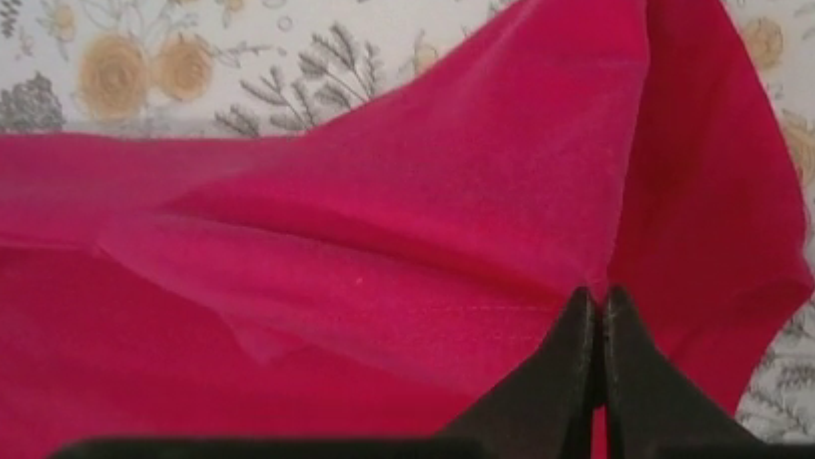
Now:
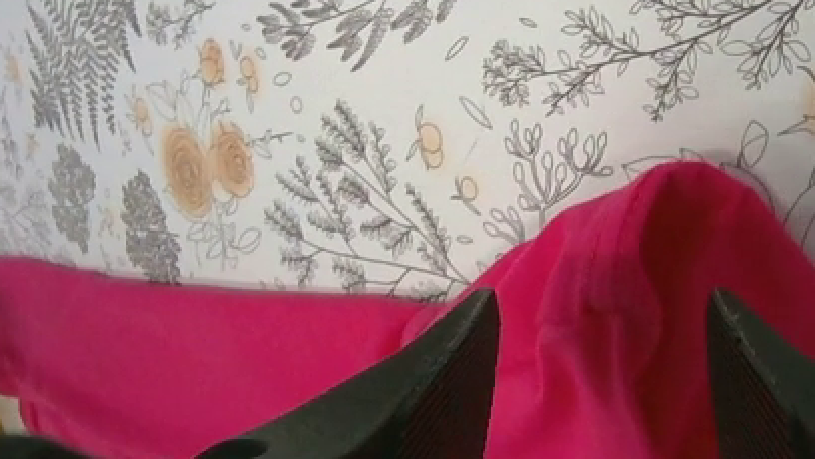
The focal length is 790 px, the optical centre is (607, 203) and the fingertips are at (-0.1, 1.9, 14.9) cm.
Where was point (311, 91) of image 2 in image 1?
[305, 13]
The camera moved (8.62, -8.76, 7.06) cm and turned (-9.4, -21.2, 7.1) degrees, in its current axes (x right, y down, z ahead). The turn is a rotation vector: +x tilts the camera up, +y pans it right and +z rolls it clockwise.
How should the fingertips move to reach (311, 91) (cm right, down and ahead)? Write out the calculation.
Same point in image 1: (305, 13)
Lens distortion: small
Without the rotation = (305, 13) rotated by (9.4, 21.2, -7.1) degrees = (576, -91)
Shift in x = 576 - 311 = 265 px
Pixels from centre = 576 - 607 = -31 px
Depth = (focal length * move right - pixels from centre * move ahead) / shift = (790 * 8.62 - (-31) * 7.06) / 265 = (6809.8 - (-218.86)) / 265 = 7028.66 / 265 = 26.5 cm
Right of the camera = (x - centre x) * depth / focal length = (311 - 607) * 26.5 / 790 = -9.9 cm
Down from the camera = (y - centre y) * depth / focal length = (91 - 203) * 26.5 / 790 = -3.8 cm
From the fingertips = (right, down, depth) - fingertips = (-9.9, -3.8, 26.5) - (-0.1, 1.9, 14.9) = (-9.8, -5.7, 11.6) cm
Between the fingers? no
